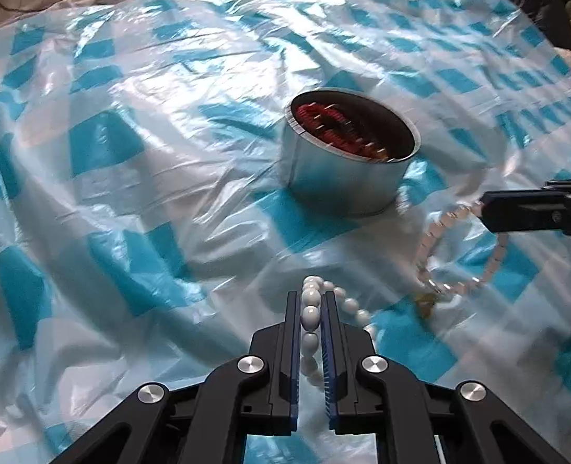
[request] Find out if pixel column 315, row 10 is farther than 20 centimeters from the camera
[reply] yes
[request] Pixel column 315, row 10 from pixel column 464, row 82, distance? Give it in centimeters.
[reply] ~25.0 centimeters
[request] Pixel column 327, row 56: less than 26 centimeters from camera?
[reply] no
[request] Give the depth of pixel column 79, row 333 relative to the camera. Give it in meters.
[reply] ~0.136 meters
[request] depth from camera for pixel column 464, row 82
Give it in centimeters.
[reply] ~36.7 centimeters
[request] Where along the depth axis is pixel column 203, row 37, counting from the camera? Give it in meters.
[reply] ~0.343 meters
